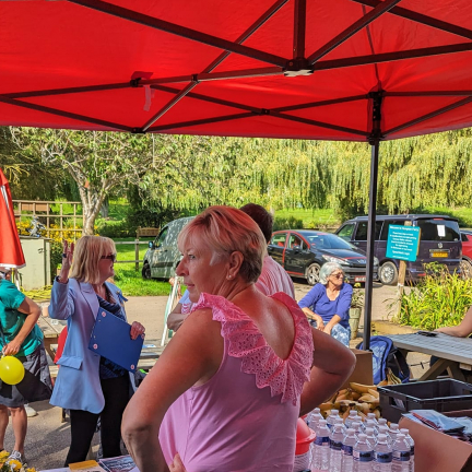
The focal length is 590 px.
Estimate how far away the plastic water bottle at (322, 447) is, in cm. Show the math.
Edge pixels: (322, 418), (320, 469)
True size ≈ 21.8 cm
Size in pixels = √((322 - 320)² + (469 - 418)²) = 51 px
Depth = focal length · true size / size in pixels = 590 · 21.8 / 51 = 252.2 cm
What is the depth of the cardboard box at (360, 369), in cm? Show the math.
Edge pixels: (360, 349), (360, 384)
True size ≈ 21.3 cm
Size in pixels = 384 - 349 = 35 px
Depth = focal length · true size / size in pixels = 590 · 21.3 / 35 = 359.1 cm
